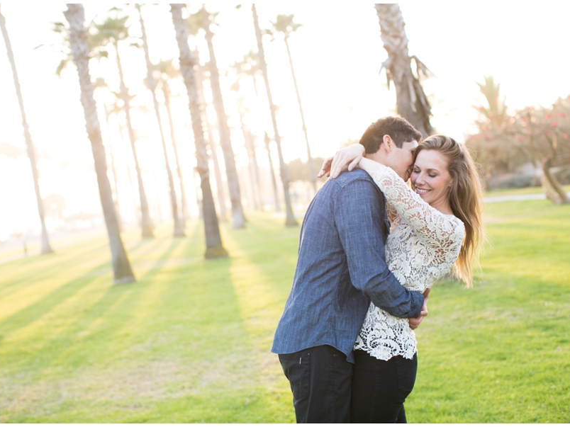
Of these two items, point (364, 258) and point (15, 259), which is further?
point (15, 259)

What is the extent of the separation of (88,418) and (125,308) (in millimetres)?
5676

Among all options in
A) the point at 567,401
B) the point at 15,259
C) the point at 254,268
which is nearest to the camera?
the point at 567,401

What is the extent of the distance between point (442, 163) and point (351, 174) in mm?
567

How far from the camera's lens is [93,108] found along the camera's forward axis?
12.6 meters

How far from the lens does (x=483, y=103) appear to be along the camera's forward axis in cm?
2352

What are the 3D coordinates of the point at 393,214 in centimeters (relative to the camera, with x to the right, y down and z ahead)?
(62, 1, 266)

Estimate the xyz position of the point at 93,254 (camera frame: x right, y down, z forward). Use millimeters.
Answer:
(-10408, 2244, 25454)

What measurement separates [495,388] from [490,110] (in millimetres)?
20081

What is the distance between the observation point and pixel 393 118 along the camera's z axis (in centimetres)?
251

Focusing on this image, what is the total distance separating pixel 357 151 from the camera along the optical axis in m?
2.35

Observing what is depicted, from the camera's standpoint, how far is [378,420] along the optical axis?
2352 mm

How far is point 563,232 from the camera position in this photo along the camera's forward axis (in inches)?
464

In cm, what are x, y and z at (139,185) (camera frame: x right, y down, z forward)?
(-941, -178, 3019)

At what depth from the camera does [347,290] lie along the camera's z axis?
2298 millimetres

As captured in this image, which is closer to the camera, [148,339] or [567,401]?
[567,401]

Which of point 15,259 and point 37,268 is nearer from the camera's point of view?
point 37,268

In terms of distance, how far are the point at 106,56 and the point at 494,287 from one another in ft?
72.8

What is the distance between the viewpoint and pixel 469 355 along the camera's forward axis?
17.5 feet

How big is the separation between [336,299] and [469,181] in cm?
98

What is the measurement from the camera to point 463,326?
20.8ft

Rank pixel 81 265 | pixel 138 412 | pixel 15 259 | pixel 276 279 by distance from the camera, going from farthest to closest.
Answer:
pixel 15 259, pixel 81 265, pixel 276 279, pixel 138 412

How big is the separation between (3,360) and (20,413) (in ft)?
9.11
